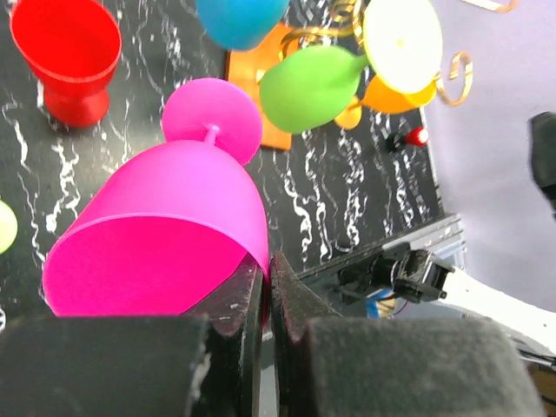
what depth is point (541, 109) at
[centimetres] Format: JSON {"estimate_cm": 60.9}
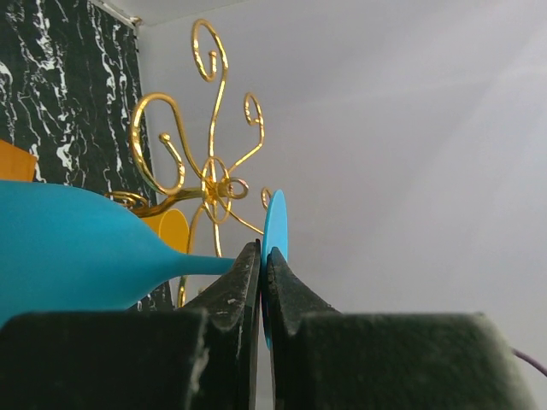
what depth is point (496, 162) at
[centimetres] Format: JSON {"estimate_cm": 60.6}
